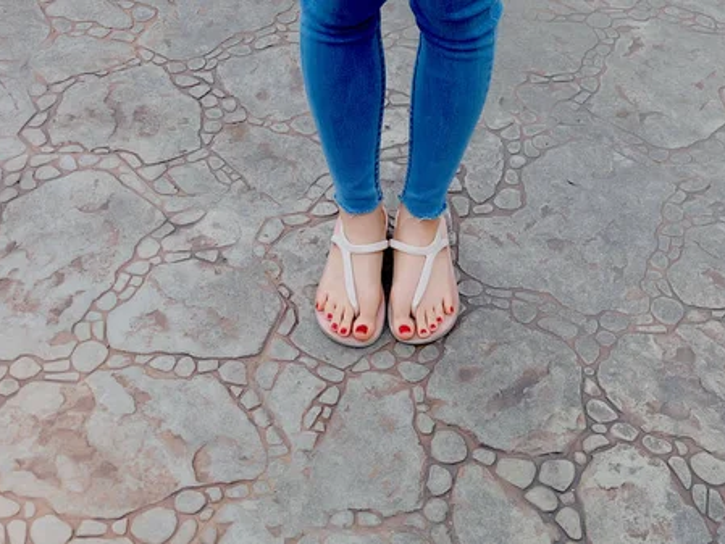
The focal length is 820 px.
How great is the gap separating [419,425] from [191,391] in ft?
1.07

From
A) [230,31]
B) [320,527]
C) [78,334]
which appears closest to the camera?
[320,527]

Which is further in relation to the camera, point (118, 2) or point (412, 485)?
point (118, 2)

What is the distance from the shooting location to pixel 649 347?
1219mm

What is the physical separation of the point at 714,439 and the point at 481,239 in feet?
1.56

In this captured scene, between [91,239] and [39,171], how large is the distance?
0.65 feet

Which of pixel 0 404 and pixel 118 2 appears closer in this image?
pixel 0 404

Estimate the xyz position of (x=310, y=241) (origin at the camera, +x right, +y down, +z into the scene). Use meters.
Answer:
(-0.08, -0.05, 1.36)

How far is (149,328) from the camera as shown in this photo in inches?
49.0

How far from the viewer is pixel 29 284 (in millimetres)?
1296

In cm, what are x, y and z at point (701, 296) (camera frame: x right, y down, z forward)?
(54, 4, 128)

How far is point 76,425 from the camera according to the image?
1.14 metres

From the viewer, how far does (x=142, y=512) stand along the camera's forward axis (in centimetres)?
106

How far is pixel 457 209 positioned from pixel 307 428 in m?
0.49

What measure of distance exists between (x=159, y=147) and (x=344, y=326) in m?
0.55

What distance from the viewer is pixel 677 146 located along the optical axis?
1.51 m

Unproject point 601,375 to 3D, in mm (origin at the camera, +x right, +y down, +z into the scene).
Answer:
(350, 151, 1187)

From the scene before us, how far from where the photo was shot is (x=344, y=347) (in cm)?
122

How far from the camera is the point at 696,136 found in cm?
153

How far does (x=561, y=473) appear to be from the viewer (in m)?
1.09

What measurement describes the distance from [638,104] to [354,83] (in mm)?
796

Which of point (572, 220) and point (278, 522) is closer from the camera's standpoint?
point (278, 522)

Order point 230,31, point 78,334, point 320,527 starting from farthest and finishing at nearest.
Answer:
1. point 230,31
2. point 78,334
3. point 320,527
